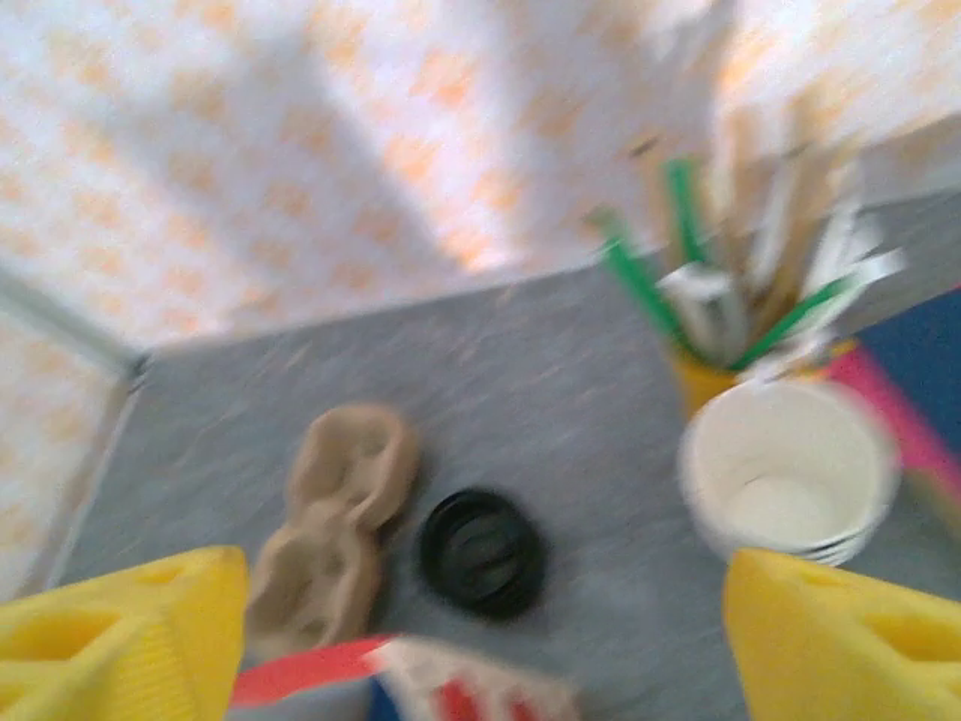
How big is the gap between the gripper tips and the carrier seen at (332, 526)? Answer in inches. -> 16.5
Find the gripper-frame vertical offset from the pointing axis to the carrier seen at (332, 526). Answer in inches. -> down: 10.3
